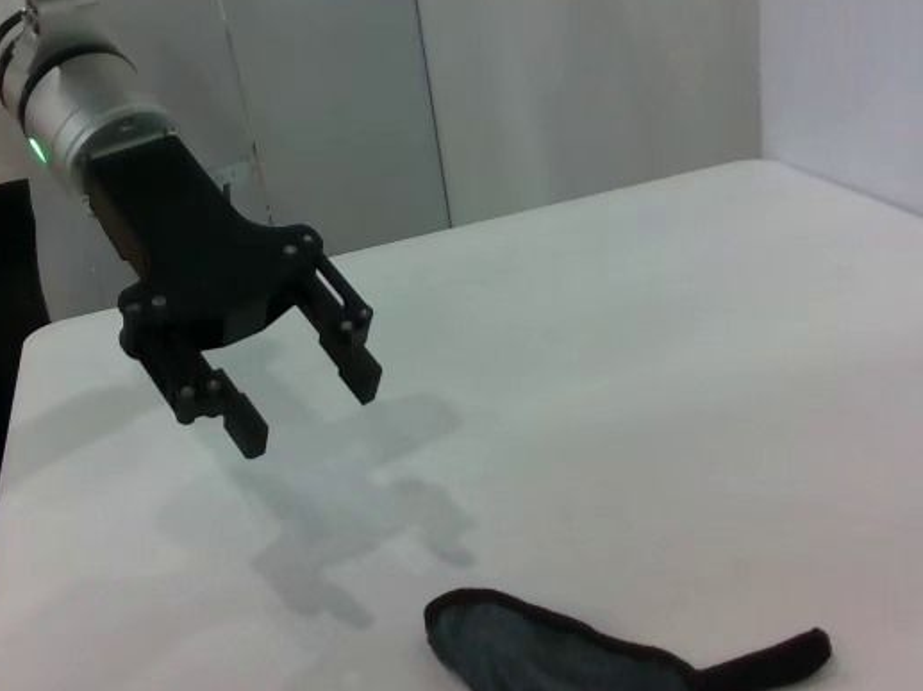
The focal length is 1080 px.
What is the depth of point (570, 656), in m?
0.39
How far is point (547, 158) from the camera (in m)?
1.64
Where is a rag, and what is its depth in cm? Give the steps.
Pixel: (584, 684)
Endpoints: (447, 668), (822, 668)
Span in the image = 822 - 447 = 375 px
True span: about 12.9 cm
Distance from the camera = focal length * true span / span in the image = 1080 * 12.9 / 375 = 37.2 cm
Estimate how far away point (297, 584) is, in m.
0.46
